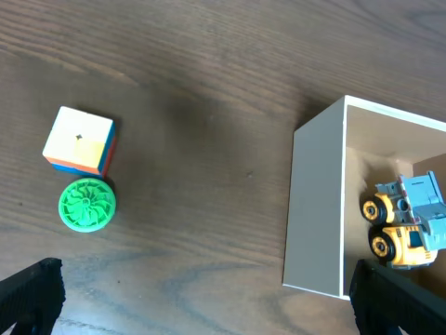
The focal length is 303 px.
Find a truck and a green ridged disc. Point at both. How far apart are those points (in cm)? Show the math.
Truck: pixel (410, 223), depth: about 32.3 cm
Green ridged disc: pixel (85, 204), depth: about 28.4 cm
Offset across the image: about 33.5 cm
Depth offset = 32.3 - 28.4 = 3.9 cm
Distance = sqrt(offset across the image^2 + depth offset^2) = sqrt(33.5^2 + 3.9^2) = 33.7 cm
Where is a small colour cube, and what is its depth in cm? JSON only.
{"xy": [80, 140], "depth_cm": 27.4}
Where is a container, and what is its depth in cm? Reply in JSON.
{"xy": [318, 209], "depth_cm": 29.3}
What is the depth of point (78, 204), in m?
0.283
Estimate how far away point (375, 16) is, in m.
0.475
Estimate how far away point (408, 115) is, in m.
0.309
